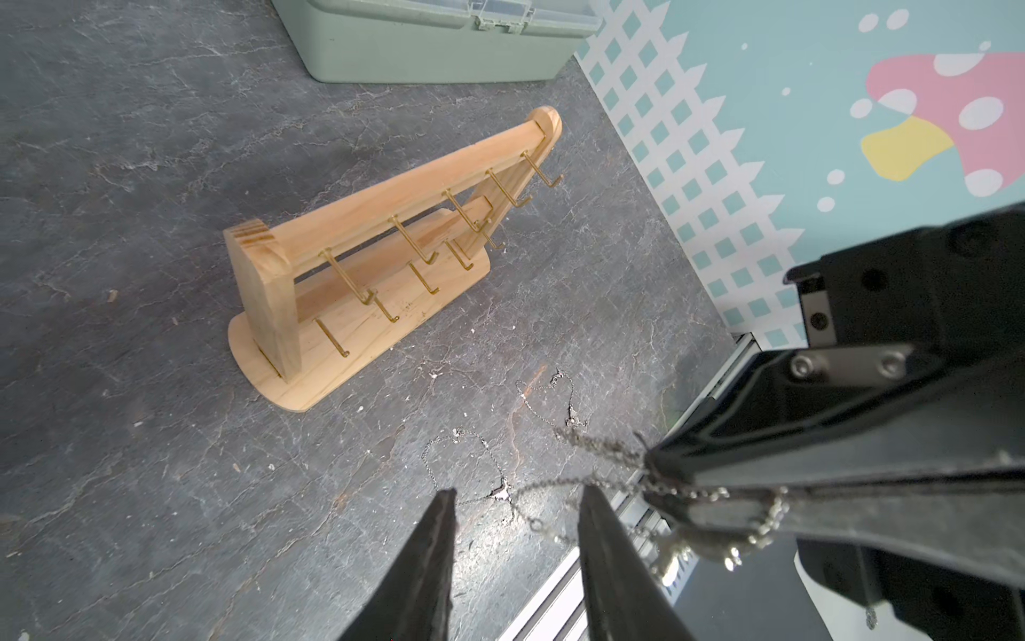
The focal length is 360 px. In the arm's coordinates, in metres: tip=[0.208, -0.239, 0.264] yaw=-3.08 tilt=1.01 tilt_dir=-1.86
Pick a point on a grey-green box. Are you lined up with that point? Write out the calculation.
Grey-green box: at (361, 41)
Spot straight below the gripper: (371, 502)
Error right in the image: about -0.087 m
Error up in the image: about 0.393 m
Image right, in the arm's axes = (cos(yaw), sin(yaw)) = (cos(-3.08), sin(-3.08)) = (-0.998, -0.062)
Image up, in the arm's axes = (-sin(yaw), cos(yaw)) = (0.062, -0.998)
Move = error right * image right + error up * image up = -0.087 * (-0.998, -0.062) + 0.393 * (0.062, -0.998) = (0.111, -0.387) m
Target = tip + move = (0.208, -0.239) + (0.111, -0.387) = (0.319, -0.626) m
Length of the move = sqrt(0.111^2 + (-0.387)^2) = 0.403 m
Lined up (within 0.02 m)? 0.403 >= 0.02, so no
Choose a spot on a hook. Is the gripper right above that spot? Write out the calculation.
Hook: at (525, 154)
Spot straight below the gripper: (371, 502)
Error right in the image: about 0.045 m
Error up in the image: about 0.216 m
Image right, in the arm's axes = (cos(yaw), sin(yaw)) = (cos(-3.08), sin(-3.08)) = (-0.998, -0.062)
Image up, in the arm's axes = (-sin(yaw), cos(yaw)) = (0.062, -0.998)
Move = error right * image right + error up * image up = 0.045 * (-0.998, -0.062) + 0.216 * (0.062, -0.998) = (-0.032, -0.218) m
Target = tip + move = (0.208, -0.239) + (-0.032, -0.218) = (0.176, -0.457) m
Length of the move = sqrt((-0.032)^2 + (-0.218)^2) = 0.220 m
Lined up (within 0.02 m)? 0.220 >= 0.02, so no
